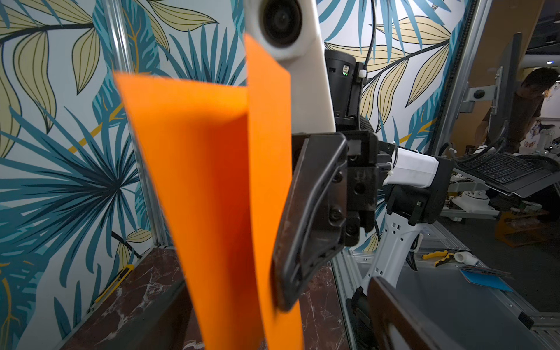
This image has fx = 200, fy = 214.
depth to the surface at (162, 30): 600 millimeters.
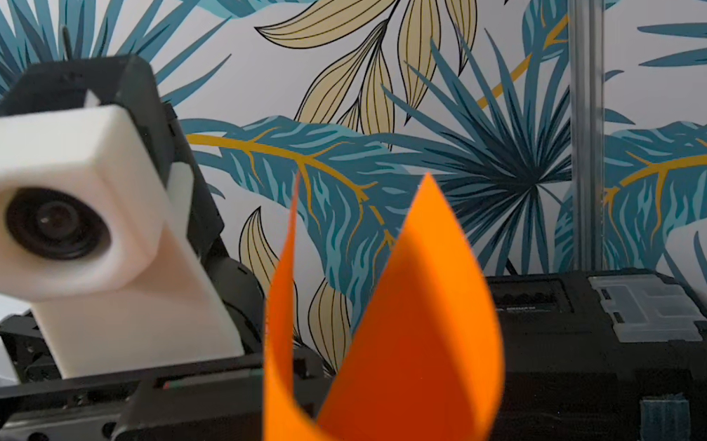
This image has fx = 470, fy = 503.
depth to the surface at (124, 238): 101 millimeters.
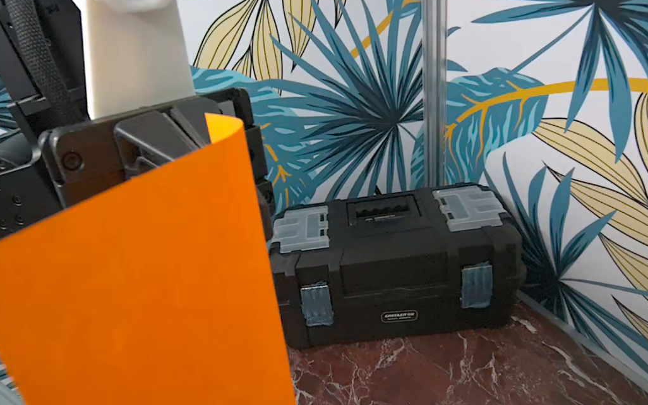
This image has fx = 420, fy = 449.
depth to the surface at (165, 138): 176 millimeters.
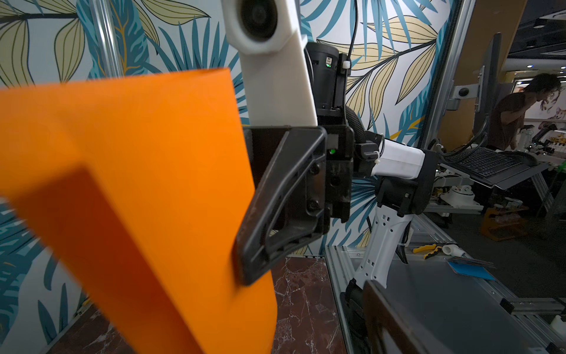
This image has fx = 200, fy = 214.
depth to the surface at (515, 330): 547 millimeters.
